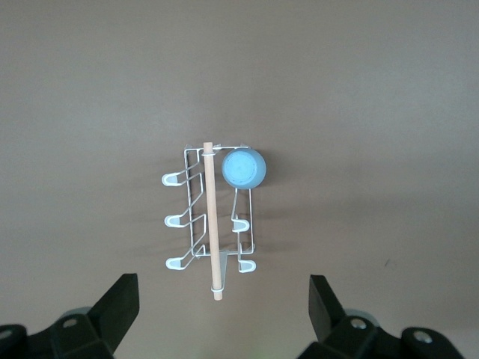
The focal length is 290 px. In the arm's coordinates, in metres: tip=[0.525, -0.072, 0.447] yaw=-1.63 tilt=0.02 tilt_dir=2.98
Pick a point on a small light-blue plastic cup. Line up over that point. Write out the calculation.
Small light-blue plastic cup: pixel (243, 167)
Where the gripper would land: (237, 189)
Gap right in the picture: about 0.013 m
Gap up in the picture: about 0.053 m
Picture right, in the arm's axes = (cos(yaw), sin(yaw)) = (cos(-1.63), sin(-1.63)) = (-0.059, -0.998)
Picture up, in the arm's axes = (-sin(yaw), cos(yaw)) = (0.998, -0.059)
Move = gap right * picture right + gap up * picture up = 0.013 * (-0.059, -0.998) + 0.053 * (0.998, -0.059) = (0.052, -0.016) m
Target = tip + move = (0.525, -0.072) + (0.052, -0.016) = (0.577, -0.088) m
Length of the move = sqrt(0.052^2 + (-0.016)^2) = 0.054 m
Lined up already (within 0.02 m)? 0.054 >= 0.02, so no
